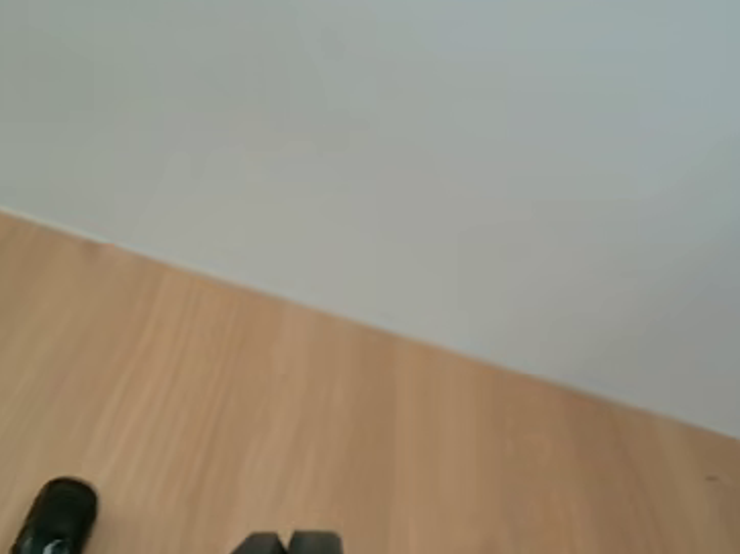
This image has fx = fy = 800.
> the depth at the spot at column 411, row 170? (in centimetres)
49.2 centimetres from the camera.
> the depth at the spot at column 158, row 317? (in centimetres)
49.0 centimetres from the camera.
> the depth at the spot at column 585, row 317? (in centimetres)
54.7 centimetres from the camera.
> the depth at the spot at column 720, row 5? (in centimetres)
43.2 centimetres from the camera.
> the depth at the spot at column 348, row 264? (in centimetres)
53.1 centimetres from the camera.
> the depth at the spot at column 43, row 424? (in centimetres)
39.7 centimetres from the camera.
